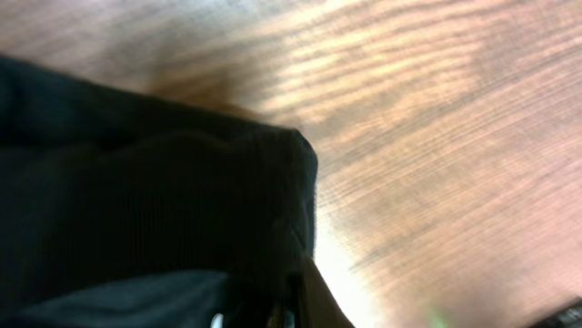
Prompt: Work out how far the point at x=511, y=58 is from the camera's viewpoint. Answer in inches.
Response: 7

Prompt: Work out how far the point at x=111, y=53 is from the camera's viewpoint. Answer in inches.
Response: 5

Prompt: Work out how far the point at x=84, y=20 is from the camera's viewpoint. Answer in inches.
Response: 5

